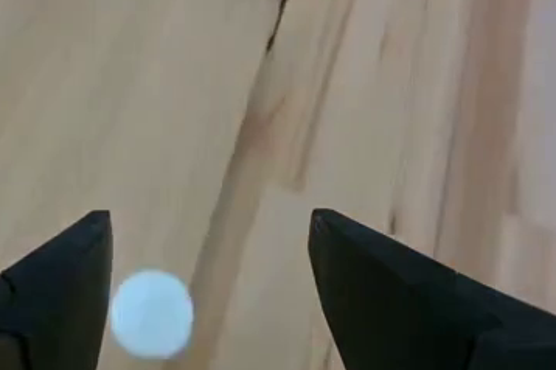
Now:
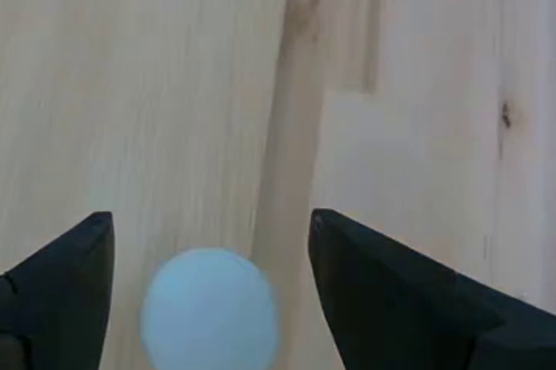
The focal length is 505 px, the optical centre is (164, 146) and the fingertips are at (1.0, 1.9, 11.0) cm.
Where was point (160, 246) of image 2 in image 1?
[124, 274]
